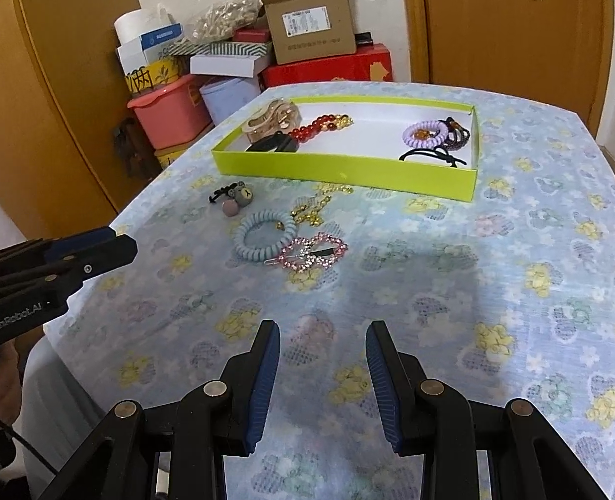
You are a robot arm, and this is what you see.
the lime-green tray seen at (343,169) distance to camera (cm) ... 27
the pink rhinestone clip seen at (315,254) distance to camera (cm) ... 23
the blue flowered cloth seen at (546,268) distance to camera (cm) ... 17
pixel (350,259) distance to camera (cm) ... 22
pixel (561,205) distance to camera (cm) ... 21
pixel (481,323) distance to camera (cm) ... 16
